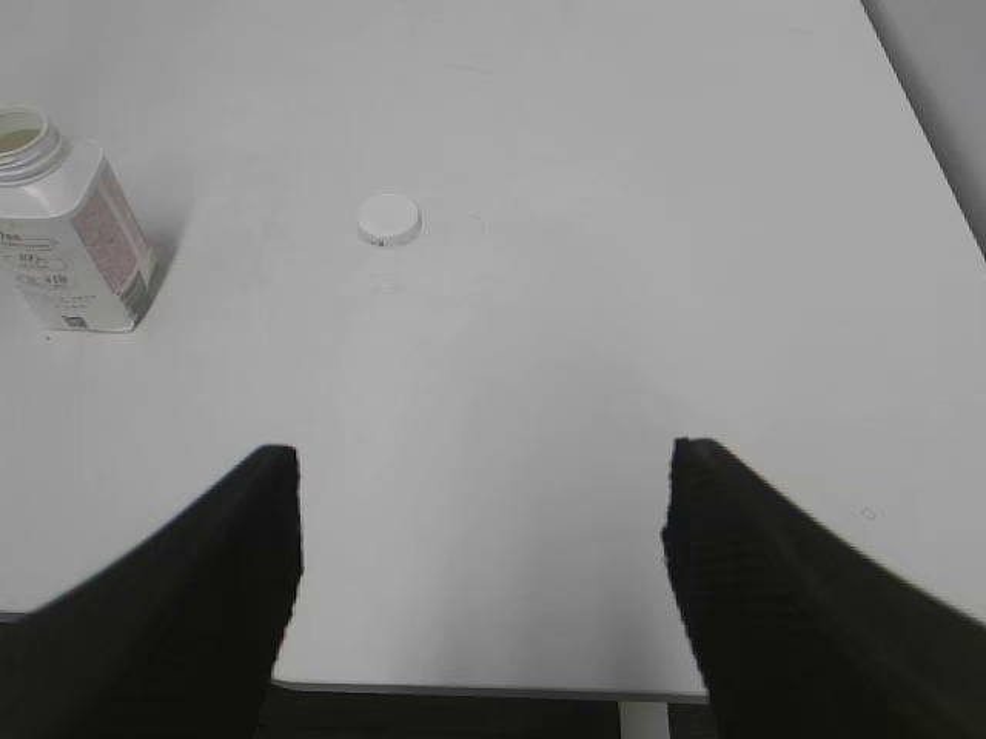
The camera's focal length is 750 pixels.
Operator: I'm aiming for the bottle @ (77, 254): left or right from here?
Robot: Left, that's it.
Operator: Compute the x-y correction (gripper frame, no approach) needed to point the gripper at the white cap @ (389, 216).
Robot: Move the gripper 2.2 in left and 2.0 in down.
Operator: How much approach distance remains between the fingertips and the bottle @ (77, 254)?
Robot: The bottle @ (77, 254): 10.3 in.
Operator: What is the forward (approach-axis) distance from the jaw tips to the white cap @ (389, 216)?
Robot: 14.4 in from the fingertips.
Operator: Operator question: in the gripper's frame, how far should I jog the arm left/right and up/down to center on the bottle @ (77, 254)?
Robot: The alignment correction needed for the bottle @ (77, 254) in the end effector's frame is 7.7 in left and 1.6 in down.
